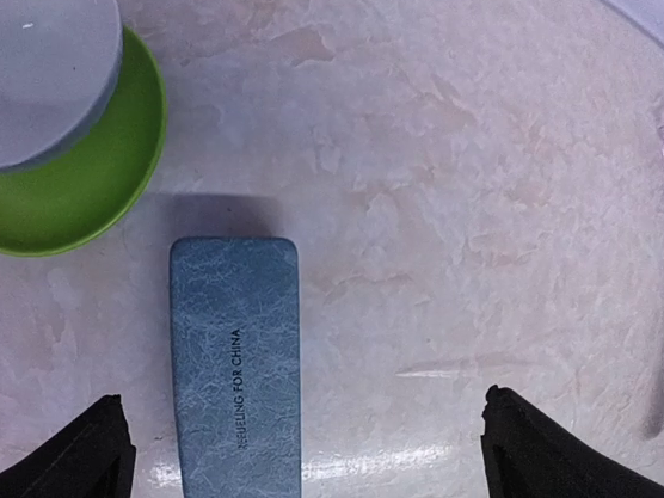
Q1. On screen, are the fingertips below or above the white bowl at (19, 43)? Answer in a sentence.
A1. In the photo, the fingertips are below the white bowl at (19, 43).

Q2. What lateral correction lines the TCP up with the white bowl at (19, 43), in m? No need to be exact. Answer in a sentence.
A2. The off-center distance of the white bowl at (19, 43) from the gripper centerline is 0.14 m to the left.

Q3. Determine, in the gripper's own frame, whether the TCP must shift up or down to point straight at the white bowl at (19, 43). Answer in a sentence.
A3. In the end effector's frame, the vertical direction toward the white bowl at (19, 43) is up.

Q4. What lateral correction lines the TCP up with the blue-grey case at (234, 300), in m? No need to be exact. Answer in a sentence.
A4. The off-center distance of the blue-grey case at (234, 300) from the gripper centerline is 0.03 m to the left.

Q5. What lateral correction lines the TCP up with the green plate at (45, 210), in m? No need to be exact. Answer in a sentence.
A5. The off-center distance of the green plate at (45, 210) from the gripper centerline is 0.14 m to the left.

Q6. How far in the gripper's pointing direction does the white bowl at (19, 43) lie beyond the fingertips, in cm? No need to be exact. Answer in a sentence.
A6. In the gripper's forward direction, the gap from the tips to the white bowl at (19, 43) measures 12 cm.

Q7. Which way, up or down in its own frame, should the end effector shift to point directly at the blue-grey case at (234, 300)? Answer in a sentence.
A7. In the gripper's frame, pointing straight at the blue-grey case at (234, 300) requires the gripper to move down.

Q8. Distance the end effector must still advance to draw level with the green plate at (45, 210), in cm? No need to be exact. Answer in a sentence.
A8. The forward offset of the green plate at (45, 210) from the gripper's fingertips along the tool axis is 12 cm.

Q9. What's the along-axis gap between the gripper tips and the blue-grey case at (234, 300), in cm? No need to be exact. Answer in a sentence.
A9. The forward offset of the blue-grey case at (234, 300) from the gripper's fingertips along the tool axis is 10 cm.

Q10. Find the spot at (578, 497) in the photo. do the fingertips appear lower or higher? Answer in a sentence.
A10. The fingertips are higher in the photo.

